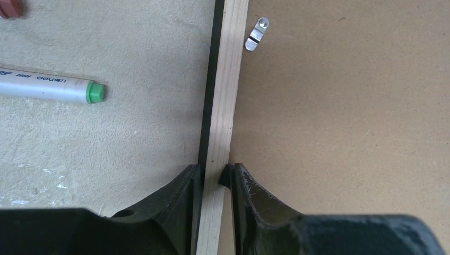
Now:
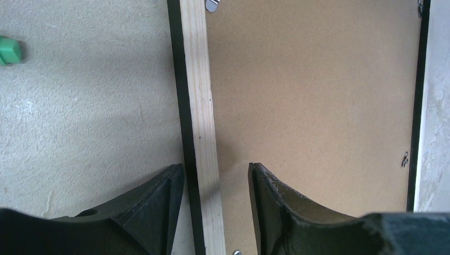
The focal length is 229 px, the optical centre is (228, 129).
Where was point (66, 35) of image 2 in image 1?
[137, 81]
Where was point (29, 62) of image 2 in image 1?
[107, 101]
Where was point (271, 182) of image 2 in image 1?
on the gripper
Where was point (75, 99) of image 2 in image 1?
[134, 132]
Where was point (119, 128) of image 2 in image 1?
[164, 159]
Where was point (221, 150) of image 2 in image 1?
hidden
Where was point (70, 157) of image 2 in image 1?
[122, 178]
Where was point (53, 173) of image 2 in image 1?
[107, 190]
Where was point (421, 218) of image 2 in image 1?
on the gripper
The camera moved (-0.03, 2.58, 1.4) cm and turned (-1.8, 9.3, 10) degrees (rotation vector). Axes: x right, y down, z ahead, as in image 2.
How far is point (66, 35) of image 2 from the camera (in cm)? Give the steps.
In image 1: (137, 81)
Lens distortion: small
With the camera's turn undone = (137, 81) rotated by (1.8, -9.3, -10) degrees = (81, 91)
Disparity in y = 91 - 35 = 56 px
Pixels from centre = 91 - 129 = -38 px
Depth = (focal length * move down - pixels from centre * move ahead) / disparity = (229 * 2.58 - (-38) * 1.4) / 56 = (590.82 - (-53.2)) / 56 = 644.02 / 56 = 11.5 cm
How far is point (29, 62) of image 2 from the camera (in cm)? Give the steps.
In image 1: (107, 101)
Lens distortion: small
With the camera's turn undone = (107, 101) rotated by (1.8, -9.3, -10) degrees = (50, 118)
Disparity in y = 118 - 62 = 56 px
Pixels from centre = 118 - 129 = -11 px
Depth = (focal length * move down - pixels from centre * move ahead) / disparity = (229 * 2.58 - (-11) * 1.4) / 56 = (590.82 - (-15.4)) / 56 = 606.22 / 56 = 10.8 cm
